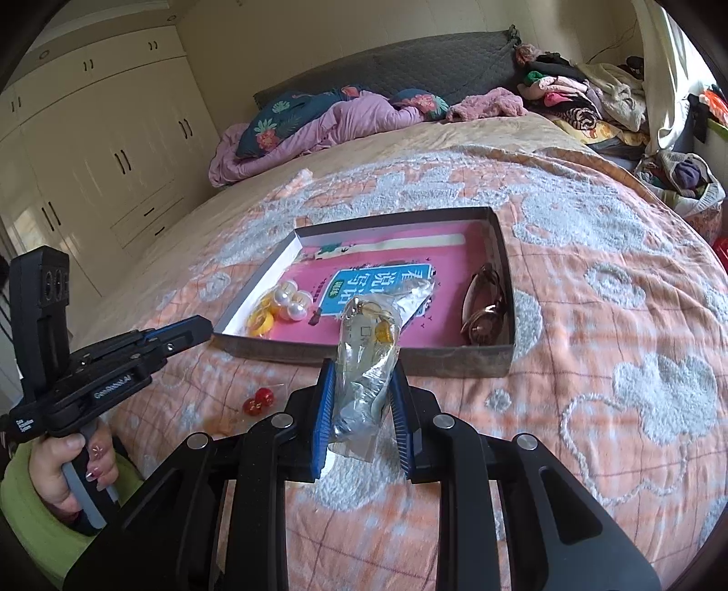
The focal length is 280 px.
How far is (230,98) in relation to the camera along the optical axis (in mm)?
2015

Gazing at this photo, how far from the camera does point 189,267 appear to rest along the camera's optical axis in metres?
0.610

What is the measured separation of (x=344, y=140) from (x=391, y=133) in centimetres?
27.5

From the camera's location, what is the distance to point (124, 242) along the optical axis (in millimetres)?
1584

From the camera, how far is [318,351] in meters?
0.233

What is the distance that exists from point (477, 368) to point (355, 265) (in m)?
0.223

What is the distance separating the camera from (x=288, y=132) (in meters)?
1.335

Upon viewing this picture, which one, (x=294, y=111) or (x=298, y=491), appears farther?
(x=294, y=111)

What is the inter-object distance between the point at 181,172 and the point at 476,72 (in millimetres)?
2574

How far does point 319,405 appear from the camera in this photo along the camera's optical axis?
8.9cm

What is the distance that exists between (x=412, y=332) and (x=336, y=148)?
1285mm

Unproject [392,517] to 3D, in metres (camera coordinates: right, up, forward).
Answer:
(0.021, -0.148, 0.145)

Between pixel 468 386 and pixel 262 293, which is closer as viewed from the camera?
pixel 468 386

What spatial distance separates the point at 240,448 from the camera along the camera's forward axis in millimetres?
68

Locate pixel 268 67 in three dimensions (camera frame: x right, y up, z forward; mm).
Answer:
(-830, 2060, 1752)

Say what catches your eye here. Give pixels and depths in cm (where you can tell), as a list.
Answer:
- watch (485, 303)
- quilt (614, 318)
- box (503, 359): 18.0 cm

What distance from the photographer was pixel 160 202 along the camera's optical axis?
186.8 centimetres

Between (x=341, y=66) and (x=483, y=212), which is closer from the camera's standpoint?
(x=483, y=212)
